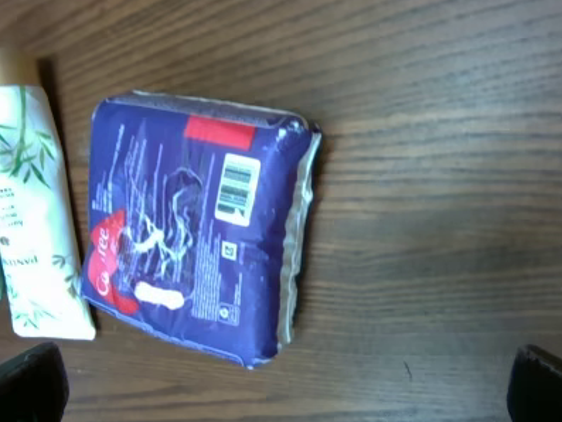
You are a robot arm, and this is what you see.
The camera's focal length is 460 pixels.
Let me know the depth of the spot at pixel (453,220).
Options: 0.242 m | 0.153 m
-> 0.242 m
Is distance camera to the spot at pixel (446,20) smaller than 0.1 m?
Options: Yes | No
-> No
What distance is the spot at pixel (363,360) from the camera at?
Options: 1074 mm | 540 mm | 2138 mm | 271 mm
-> 271 mm
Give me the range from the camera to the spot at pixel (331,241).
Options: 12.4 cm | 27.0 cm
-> 27.0 cm
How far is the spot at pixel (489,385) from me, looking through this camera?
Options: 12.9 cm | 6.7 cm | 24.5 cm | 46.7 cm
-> 24.5 cm
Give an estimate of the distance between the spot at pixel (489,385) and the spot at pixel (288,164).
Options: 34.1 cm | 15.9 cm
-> 15.9 cm
